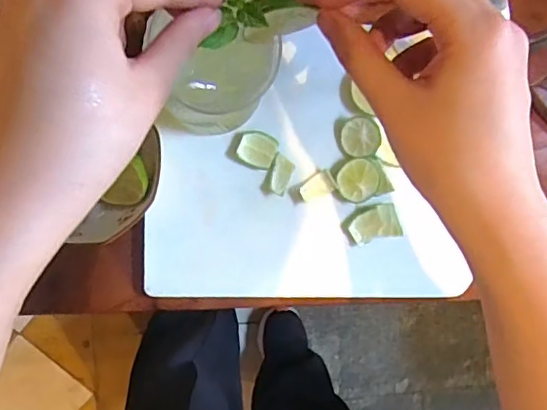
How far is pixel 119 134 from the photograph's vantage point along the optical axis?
0.193 metres

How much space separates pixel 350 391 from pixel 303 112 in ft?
3.211

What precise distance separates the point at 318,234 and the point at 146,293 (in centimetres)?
14.4

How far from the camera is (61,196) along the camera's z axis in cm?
18.2

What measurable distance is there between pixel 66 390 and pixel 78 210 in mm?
1126

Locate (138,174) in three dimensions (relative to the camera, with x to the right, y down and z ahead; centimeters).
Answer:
(-9.4, -2.1, 37.9)

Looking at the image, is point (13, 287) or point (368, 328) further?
point (368, 328)

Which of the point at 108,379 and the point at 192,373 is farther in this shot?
the point at 108,379

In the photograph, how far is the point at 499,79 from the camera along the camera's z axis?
0.690 feet

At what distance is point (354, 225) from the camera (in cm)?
43.8

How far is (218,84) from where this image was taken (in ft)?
0.886

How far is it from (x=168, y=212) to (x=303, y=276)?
120mm

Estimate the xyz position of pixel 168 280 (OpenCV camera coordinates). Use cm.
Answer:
(-8.3, 5.9, 43.0)

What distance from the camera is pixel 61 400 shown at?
117.4cm

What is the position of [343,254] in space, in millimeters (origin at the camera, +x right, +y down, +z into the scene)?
(57, 40, 445)

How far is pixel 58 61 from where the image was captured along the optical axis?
0.177 m

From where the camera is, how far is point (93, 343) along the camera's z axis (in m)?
1.153

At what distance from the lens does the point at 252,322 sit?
118.4 cm

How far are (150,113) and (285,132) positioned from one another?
231 millimetres

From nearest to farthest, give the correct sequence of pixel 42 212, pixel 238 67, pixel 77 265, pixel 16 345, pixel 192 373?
pixel 42 212, pixel 238 67, pixel 77 265, pixel 192 373, pixel 16 345

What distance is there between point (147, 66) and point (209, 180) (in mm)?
221

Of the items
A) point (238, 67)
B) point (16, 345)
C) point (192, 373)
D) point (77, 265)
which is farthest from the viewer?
point (16, 345)

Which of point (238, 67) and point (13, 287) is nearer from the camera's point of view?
point (13, 287)
